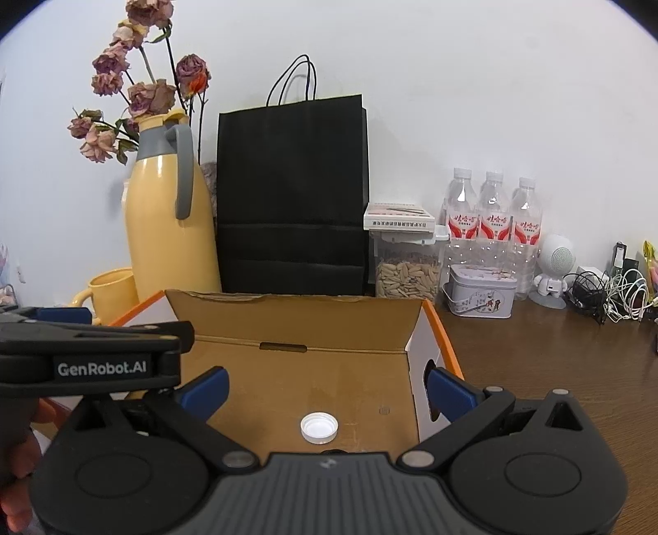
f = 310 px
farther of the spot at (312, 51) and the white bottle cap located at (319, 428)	spot at (312, 51)
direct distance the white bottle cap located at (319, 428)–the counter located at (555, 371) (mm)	297
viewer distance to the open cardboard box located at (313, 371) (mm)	328
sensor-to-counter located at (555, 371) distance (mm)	297
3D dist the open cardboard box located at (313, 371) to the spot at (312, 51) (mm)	565
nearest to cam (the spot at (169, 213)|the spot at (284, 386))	spot at (284, 386)
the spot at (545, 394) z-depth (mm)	263
